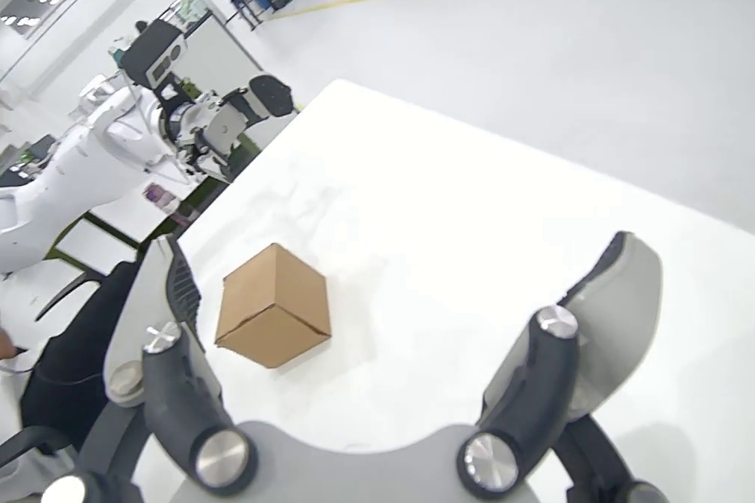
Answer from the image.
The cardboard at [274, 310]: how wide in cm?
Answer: Somewhere near 12.7 centimetres.
